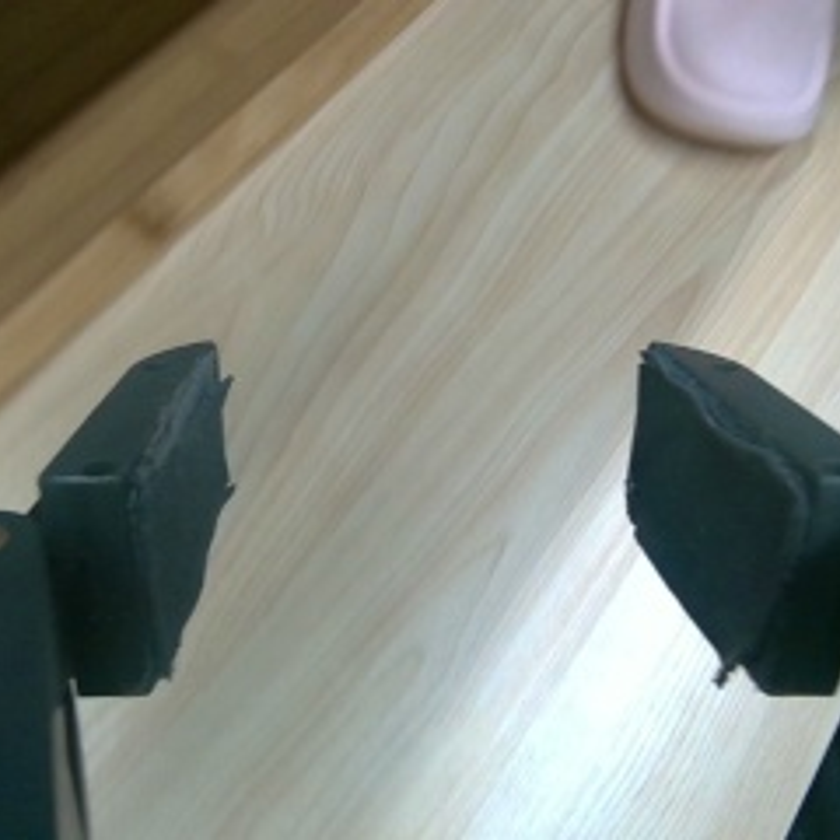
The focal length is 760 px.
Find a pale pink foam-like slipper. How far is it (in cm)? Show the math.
Location: (726, 57)
Endpoints: (624, 73), (827, 73)
Size in the image = 827 - 624 = 203 px
Physical size ≈ 8.7 cm
Distance from the camera = focal length × physical size / size in the image = 760 × 8.7 / 203 = 32.6 cm
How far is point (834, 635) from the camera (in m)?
0.078
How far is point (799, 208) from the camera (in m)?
0.337
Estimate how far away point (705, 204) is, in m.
0.334
